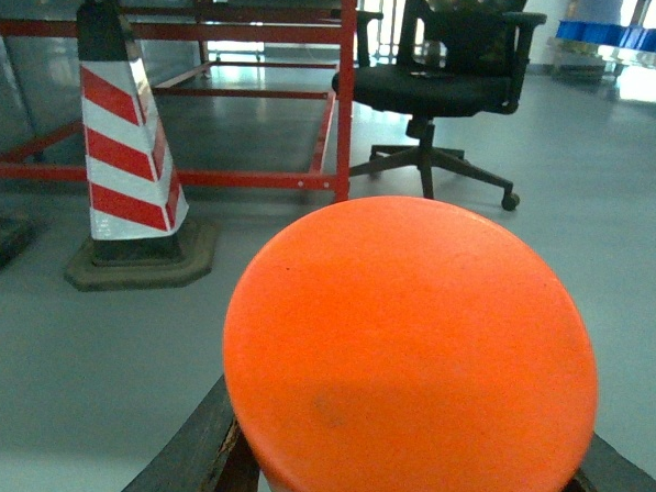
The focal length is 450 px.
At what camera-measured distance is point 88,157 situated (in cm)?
105.4

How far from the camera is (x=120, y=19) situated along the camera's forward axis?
0.991 m

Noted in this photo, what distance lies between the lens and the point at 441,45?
5.314ft

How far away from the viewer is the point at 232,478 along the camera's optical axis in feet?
0.220

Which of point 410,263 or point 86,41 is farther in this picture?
point 86,41

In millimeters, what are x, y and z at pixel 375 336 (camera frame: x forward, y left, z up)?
(62, -7, -13)

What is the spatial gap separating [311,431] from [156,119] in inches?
47.98

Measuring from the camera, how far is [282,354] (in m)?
0.062

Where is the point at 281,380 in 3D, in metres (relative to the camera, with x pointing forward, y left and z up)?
(0.062, 0.007, -0.019)

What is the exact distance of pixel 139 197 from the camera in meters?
1.100

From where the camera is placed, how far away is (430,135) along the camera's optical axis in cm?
160.0

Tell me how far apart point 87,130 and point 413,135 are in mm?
982

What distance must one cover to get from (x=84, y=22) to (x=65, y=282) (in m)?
0.619

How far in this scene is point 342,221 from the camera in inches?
2.59

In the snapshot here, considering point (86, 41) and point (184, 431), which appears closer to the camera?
point (184, 431)

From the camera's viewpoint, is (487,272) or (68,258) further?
(68,258)

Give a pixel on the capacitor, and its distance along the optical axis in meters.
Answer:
(410, 348), 0.062 meters
